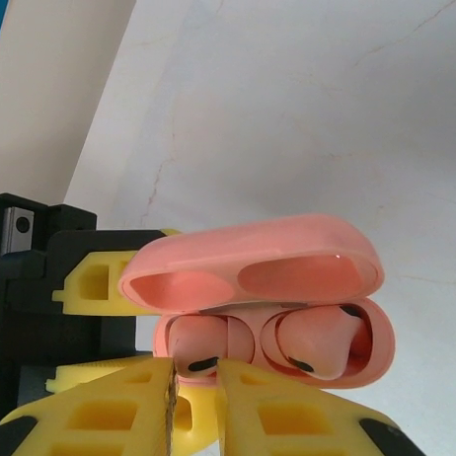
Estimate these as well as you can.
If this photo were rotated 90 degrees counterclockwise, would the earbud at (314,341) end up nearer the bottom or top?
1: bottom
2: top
2
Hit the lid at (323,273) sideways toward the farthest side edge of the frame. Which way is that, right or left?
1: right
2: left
2
